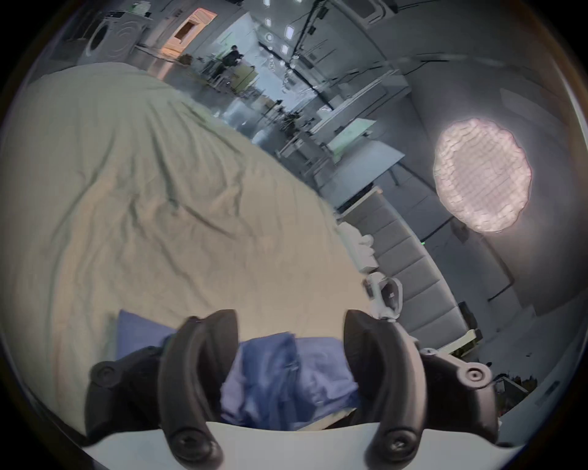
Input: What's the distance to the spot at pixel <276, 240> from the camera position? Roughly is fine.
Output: Approximately 17in.
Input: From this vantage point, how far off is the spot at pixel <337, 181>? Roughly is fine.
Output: Around 134in.
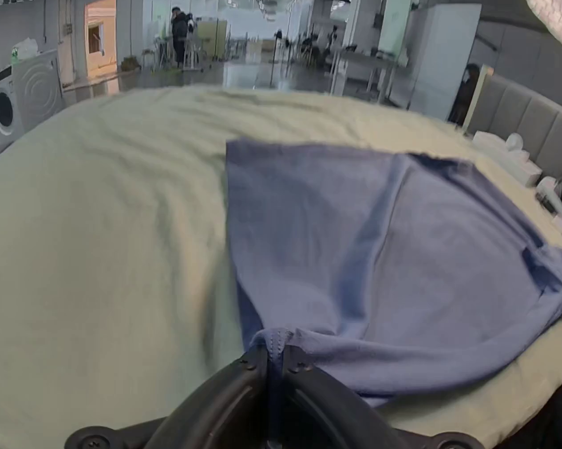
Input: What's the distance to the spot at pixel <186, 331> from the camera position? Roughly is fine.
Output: Approximately 7in.
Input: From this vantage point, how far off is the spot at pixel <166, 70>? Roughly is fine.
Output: Around 179in.
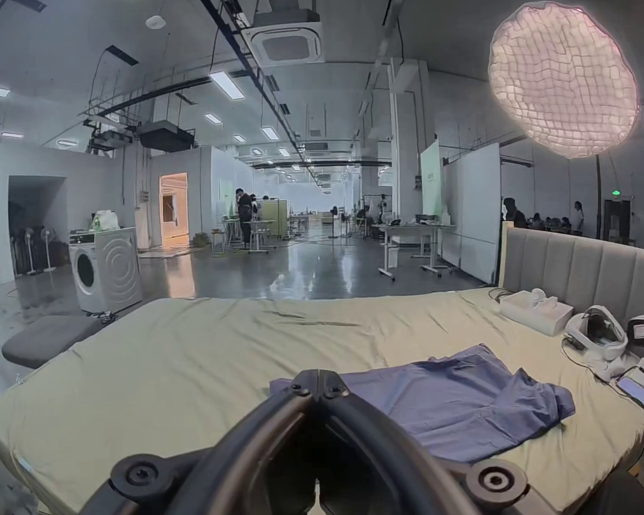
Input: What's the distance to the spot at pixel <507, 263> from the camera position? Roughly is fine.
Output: Approximately 47in.
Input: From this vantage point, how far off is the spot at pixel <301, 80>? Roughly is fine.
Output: Around 245in.
